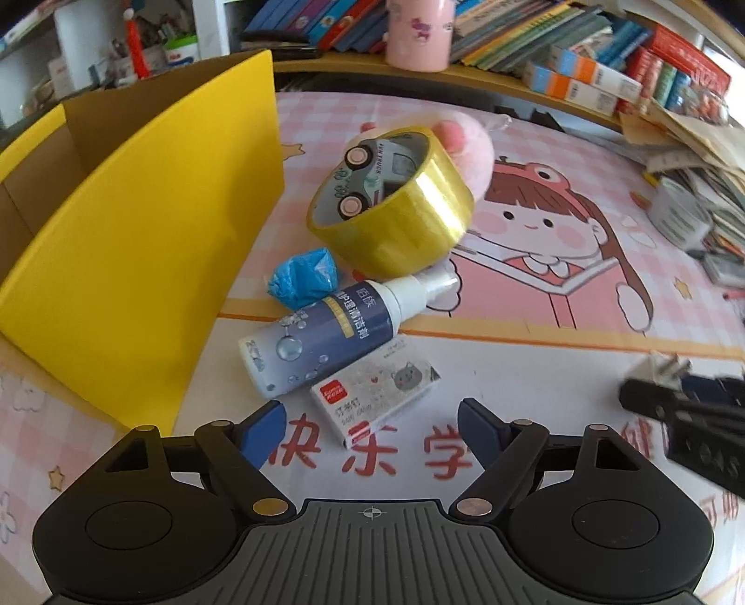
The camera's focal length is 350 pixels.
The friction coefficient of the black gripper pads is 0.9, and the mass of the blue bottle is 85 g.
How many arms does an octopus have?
An octopus has eight arms.
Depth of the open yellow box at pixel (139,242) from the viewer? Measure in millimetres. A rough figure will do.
That's 110 millimeters.
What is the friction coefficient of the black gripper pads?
The friction coefficient of the black gripper pads is 0.9.
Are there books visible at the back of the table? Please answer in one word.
Yes
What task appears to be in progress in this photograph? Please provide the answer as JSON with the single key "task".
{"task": "picking up small items from a table"}
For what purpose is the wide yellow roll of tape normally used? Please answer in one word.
Sealing
